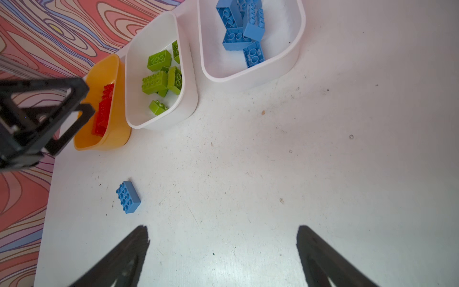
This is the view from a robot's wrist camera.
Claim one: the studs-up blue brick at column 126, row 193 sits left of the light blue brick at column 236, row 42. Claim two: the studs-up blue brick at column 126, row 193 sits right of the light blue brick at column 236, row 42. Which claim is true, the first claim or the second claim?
the first claim

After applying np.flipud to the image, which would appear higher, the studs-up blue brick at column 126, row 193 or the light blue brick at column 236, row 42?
the studs-up blue brick

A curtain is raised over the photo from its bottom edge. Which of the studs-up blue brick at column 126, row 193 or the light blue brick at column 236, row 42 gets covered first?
the studs-up blue brick

